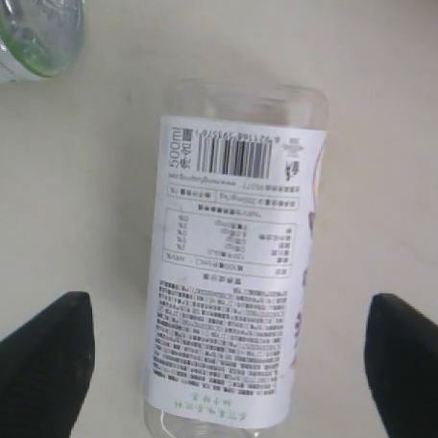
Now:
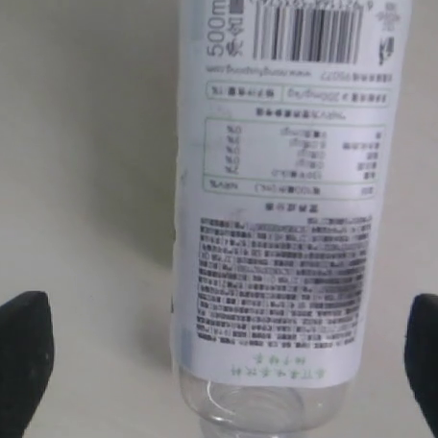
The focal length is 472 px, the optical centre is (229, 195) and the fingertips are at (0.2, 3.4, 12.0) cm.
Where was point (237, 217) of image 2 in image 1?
[183, 282]
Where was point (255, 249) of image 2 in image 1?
[195, 308]
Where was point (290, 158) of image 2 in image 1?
[221, 242]
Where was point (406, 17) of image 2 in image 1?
[314, 146]
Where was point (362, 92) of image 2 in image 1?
[273, 199]
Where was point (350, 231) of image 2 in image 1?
[266, 302]
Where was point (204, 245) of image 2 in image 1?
[160, 301]
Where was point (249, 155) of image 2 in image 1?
[192, 237]
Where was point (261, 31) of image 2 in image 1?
[202, 153]
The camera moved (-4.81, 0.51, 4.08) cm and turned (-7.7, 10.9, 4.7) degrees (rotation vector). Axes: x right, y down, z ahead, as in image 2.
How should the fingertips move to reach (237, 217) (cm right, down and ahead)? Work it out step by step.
In image 1: (183, 282)
Lens distortion: small
Corrected for the turn = (183, 282) rotated by (7.7, -10.9, -4.7) degrees = (96, 227)
Disparity in x = 96 − 237 = -141 px
Pixels from centre = 96 − 229 = -133 px
Depth = (focal length × move right − pixels from centre × move ahead) ÷ disparity = (472 × (-4.81) − (-133) × 4.08) ÷ (-141) = (-2270.32 − (-542.64)) ÷ (-141) = -1727.68 ÷ (-141) = 12.3 cm
Right of the camera = (x − centre x) × depth ÷ focal length = (237 − 229) × 12.3 ÷ 472 = 0.2 cm
Down from the camera = (y − centre y) × depth ÷ focal length = (217 − 195) × 12.3 ÷ 472 = 0.6 cm
Offset = (right, down, depth) − fingertips = (0.2, 0.6, 12.3) − (0.2, 3.4, 12.0) = (0.0, -2.8, 0.3) cm
Between the fingers? no
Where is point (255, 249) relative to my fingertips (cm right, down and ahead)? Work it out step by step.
In image 1: (195, 308)
Lens distortion: small
Corrected for the turn = (195, 308) rotated by (7.7, -10.9, -4.7) degrees = (111, 251)
Disparity in x = 111 − 255 = -144 px
Pixels from centre = 111 − 229 = -118 px
Depth = (focal length × move right − pixels from centre × move ahead) ÷ disparity = (472 × (-4.81) − (-118) × 4.08) ÷ (-144) = (-2270.32 − (-481.44)) ÷ (-144) = -1788.88 ÷ (-144) = 12.4 cm
Right of the camera = (x − centre x) × depth ÷ focal length = (255 − 229) × 12.4 ÷ 472 = 0.7 cm
Down from the camera = (y − centre y) × depth ÷ focal length = (249 − 195) × 12.4 ÷ 472 = 1.4 cm
Offset = (right, down, depth) − fingertips = (0.7, 1.4, 12.4) − (0.2, 3.4, 12.0) = (0.5, -2.0, 0.4) cm
Between the fingers? maybe
